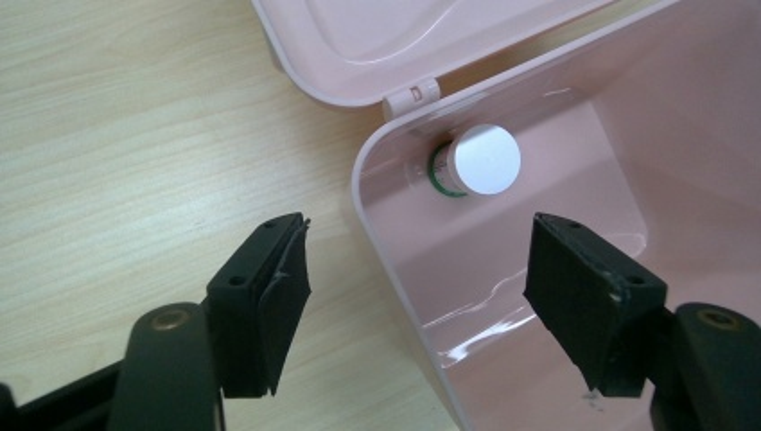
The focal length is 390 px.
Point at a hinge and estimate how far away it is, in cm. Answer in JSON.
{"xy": [420, 94], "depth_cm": 13.7}
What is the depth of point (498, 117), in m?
0.279
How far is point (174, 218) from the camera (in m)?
0.244
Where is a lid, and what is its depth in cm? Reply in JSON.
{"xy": [359, 49], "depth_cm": 16.9}
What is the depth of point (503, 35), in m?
0.162
